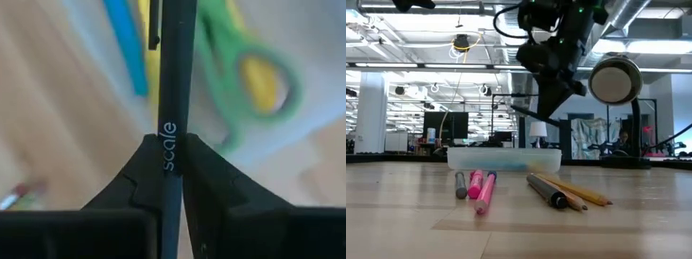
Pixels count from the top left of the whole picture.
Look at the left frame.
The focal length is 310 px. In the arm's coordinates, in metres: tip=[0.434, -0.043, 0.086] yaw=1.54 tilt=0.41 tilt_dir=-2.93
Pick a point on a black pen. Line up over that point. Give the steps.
Black pen: at (173, 35)
Where the gripper would land: (169, 127)
Gap right in the picture: about 0.001 m
Gap up in the picture: about 0.036 m
Picture right, in the arm's axes = (cos(yaw), sin(yaw)) = (cos(1.54), sin(1.54)) = (0.031, 1.000)
Picture up, in the arm's axes = (-sin(yaw), cos(yaw)) = (-1.000, 0.031)
Move = gap right * picture right + gap up * picture up = 0.001 * (0.031, 1.000) + 0.036 * (-1.000, 0.031) = (-0.036, 0.002) m
New position = tip + move = (0.434, -0.043) + (-0.036, 0.002) = (0.398, -0.041) m
Distance to move = sqrt((-0.036)^2 + 0.002^2) = 0.036 m
Lined up already (within 0.02 m)? 0.036 >= 0.02, so no
